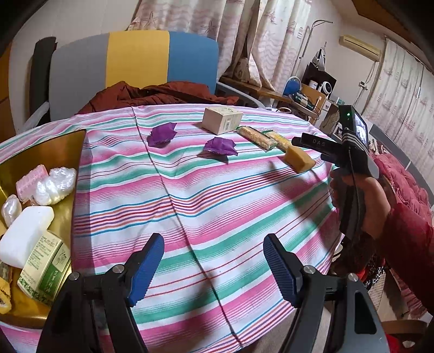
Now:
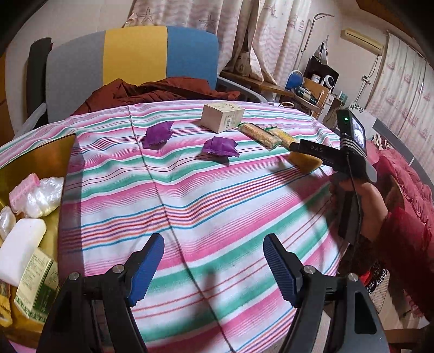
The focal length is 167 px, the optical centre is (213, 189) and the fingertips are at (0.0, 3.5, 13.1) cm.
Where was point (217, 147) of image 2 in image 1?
[217, 146]
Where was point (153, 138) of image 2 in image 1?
[158, 137]
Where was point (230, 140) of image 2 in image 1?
[229, 141]
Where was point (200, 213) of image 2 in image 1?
[202, 203]
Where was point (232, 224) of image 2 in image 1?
[231, 213]
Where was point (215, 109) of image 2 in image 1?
[215, 112]
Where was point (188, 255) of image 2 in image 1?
[192, 239]
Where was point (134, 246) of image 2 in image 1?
[141, 231]
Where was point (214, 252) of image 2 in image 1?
[215, 237]
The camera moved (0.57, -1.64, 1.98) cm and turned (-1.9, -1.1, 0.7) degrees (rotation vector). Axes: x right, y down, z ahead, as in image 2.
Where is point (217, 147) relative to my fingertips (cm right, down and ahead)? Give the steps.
Match in image 1: (217, 146)
Lens distortion: small
Corrected for the turn = (217, 146) rotated by (1.9, 1.1, -0.7) degrees = (220, 140)
Parallax in y = 140 − 147 = -7 px, too small to triangulate
Depth by eye ≈ 24.4 cm
Right of the camera ≈ 0.6 cm
Down from the camera ≈ -6.3 cm
Offset = (right, down, depth) − fingertips = (0.6, -6.3, 24.4) − (0.0, 3.5, 13.1) = (0.6, -9.8, 11.3) cm
Between the fingers? no
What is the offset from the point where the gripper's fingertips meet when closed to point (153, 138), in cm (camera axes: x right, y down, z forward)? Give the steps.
Match in image 1: (158, 137)
Lens distortion: small
Corrected for the turn = (158, 137) rotated by (1.9, 1.1, -0.7) degrees = (160, 132)
Parallax in x = 160 − 153 = 7 px, too small to triangulate
Depth by eye ≈ 25.5 cm
Right of the camera ≈ -9.9 cm
Down from the camera ≈ -8.4 cm
Offset = (right, down, depth) − fingertips = (-9.9, -8.4, 25.5) − (0.0, 3.5, 13.1) = (-9.9, -11.9, 12.4) cm
Between the fingers? no
